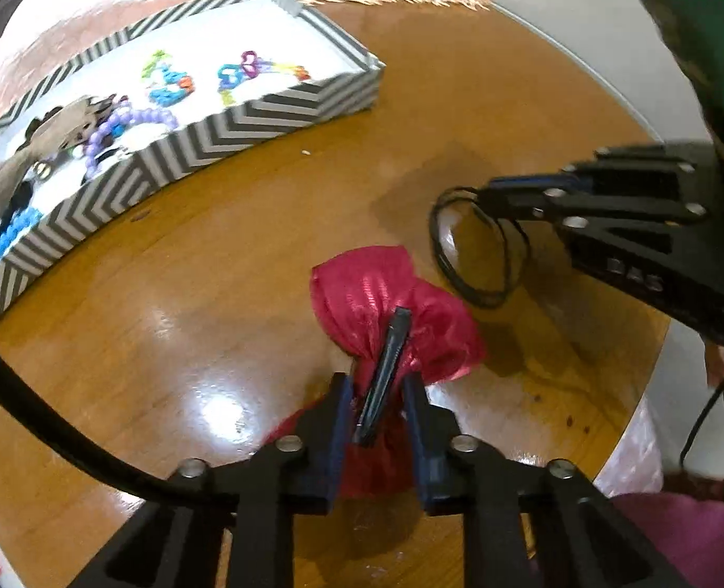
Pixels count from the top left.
The camera sees pixel <171, 67> at a depth of 185 mm.
Along the camera's viewing axis, the striped tray at <180, 147> is 133 mm out.
Measured in 3D, the distance from the red bow hair clip at <379, 310> to the striped tray at <180, 147> is 129 mm.
The real-world distance between pixel <400, 282> and pixel <632, 361> is approximately 170 mm.
Relative to the camera, the red bow hair clip at <379, 310> sits at a depth of 132 mm.
Pixel <384, 552> appears at a camera distance of 110 mm.
